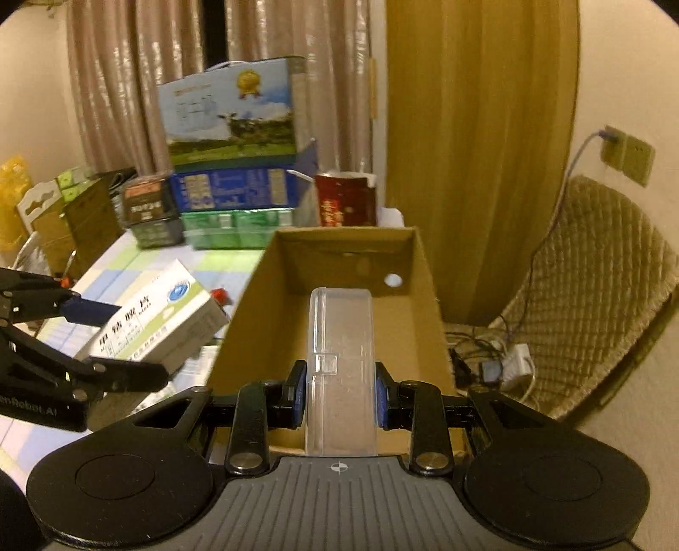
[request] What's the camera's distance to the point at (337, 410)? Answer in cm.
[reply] 10.7cm, roughly.
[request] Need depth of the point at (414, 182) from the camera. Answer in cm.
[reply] The depth is 72.8cm.
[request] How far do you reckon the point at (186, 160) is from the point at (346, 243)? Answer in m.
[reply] Around 0.374m, point to point.
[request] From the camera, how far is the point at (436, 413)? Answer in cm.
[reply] The camera is 7.6cm from the point at (436, 413).
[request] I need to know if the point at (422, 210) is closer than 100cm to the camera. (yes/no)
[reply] yes
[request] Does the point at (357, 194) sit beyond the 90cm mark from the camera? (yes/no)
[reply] no
